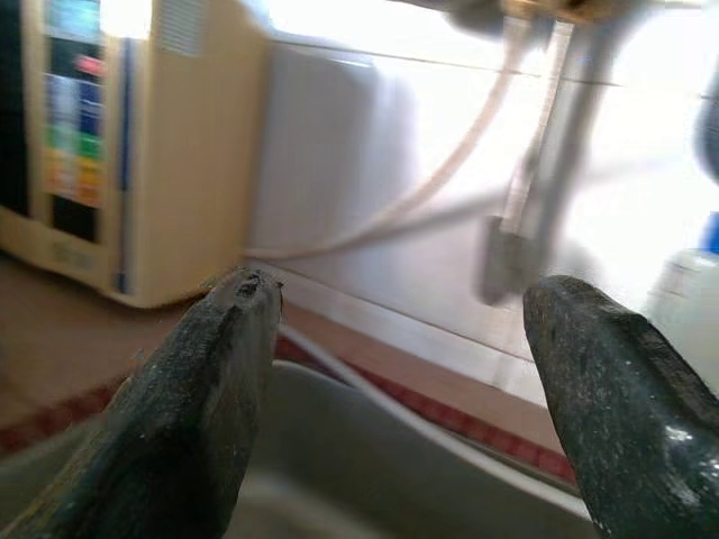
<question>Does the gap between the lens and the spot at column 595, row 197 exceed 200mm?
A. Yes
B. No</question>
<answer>A. Yes</answer>
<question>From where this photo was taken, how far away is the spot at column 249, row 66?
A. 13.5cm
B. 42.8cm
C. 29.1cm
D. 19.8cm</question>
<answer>B. 42.8cm</answer>
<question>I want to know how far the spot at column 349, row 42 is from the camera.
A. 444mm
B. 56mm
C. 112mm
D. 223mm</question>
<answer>A. 444mm</answer>
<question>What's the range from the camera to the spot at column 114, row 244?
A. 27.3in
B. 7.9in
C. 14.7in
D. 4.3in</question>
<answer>C. 14.7in</answer>
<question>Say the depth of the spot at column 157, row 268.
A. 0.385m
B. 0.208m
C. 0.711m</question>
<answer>A. 0.385m</answer>
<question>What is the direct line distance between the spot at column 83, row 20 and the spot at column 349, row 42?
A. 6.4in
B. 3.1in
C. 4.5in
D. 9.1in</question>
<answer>D. 9.1in</answer>
